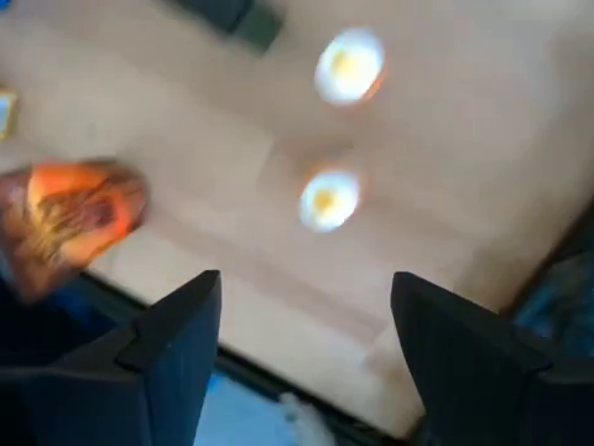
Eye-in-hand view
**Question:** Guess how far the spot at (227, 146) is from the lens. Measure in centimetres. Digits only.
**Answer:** 30.7

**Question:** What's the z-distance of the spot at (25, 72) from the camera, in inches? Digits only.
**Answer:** 12.5

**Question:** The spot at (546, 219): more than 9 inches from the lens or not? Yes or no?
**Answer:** yes

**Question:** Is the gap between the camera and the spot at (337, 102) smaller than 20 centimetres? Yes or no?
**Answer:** no

